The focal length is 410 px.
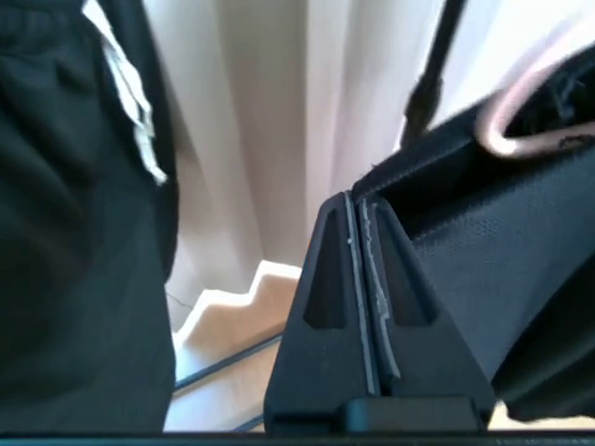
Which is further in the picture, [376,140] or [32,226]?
[376,140]

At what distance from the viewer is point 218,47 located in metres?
0.582

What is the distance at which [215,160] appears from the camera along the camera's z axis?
0.712 metres

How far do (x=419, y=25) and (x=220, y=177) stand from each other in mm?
432

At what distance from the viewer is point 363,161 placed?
35.73 inches

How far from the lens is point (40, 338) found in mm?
236

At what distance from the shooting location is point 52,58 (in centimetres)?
21.9

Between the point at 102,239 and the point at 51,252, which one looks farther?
the point at 102,239

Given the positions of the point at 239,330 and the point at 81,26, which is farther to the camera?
the point at 239,330

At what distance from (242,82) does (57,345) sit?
0.493 metres

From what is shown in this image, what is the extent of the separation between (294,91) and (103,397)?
1.621 feet

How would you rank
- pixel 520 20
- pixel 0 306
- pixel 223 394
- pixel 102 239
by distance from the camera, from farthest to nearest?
pixel 223 394 → pixel 520 20 → pixel 102 239 → pixel 0 306

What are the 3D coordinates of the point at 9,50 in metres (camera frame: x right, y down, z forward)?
(-0.133, -0.080, 0.192)

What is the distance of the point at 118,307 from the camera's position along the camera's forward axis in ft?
1.082

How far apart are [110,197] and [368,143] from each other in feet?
2.093

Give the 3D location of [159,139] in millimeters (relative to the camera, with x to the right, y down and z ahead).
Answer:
(-137, -83, 406)

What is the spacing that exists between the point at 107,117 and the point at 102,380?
19.7 centimetres

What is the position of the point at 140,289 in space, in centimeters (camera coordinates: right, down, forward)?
(-14.4, 6.1, 37.9)

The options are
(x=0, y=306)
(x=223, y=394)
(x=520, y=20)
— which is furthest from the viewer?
(x=223, y=394)

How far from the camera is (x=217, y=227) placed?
84.7 cm

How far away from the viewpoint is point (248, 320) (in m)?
1.128

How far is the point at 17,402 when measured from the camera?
23.7 cm

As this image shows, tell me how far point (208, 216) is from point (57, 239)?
1.864 feet
